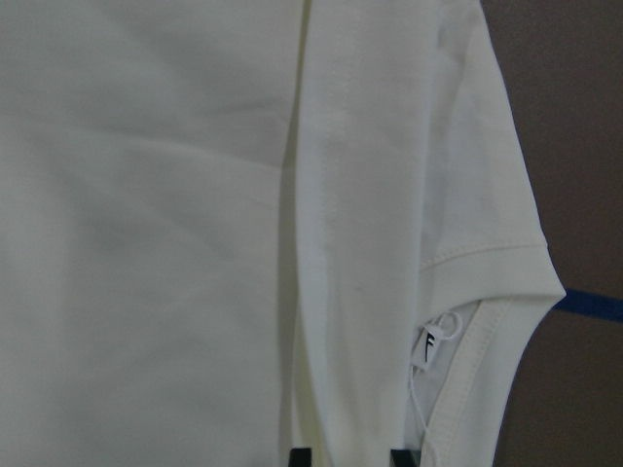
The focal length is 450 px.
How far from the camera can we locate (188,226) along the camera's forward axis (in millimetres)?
183

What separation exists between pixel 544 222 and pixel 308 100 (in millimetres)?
114

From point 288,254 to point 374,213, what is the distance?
3.9 cm

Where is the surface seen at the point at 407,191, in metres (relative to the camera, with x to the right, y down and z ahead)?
(0.039, -0.017, 0.187)

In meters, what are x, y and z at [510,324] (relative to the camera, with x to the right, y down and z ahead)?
(0.083, 0.039, 0.190)

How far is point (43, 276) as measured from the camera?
17.8cm

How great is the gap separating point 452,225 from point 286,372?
0.302 feet

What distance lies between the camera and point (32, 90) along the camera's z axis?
180 mm

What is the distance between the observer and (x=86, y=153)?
0.590ft

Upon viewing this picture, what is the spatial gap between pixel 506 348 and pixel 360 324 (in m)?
0.064

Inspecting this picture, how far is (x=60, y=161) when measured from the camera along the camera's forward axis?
0.179 meters

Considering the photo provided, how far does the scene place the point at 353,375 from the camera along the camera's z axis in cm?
17.9

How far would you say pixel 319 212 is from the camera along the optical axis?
185mm

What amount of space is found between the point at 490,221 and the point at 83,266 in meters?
0.168

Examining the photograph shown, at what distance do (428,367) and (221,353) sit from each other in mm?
86

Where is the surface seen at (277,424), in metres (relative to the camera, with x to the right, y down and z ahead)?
(-0.014, 0.078, 0.182)

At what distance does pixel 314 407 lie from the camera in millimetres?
178

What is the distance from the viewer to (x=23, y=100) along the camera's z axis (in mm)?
179
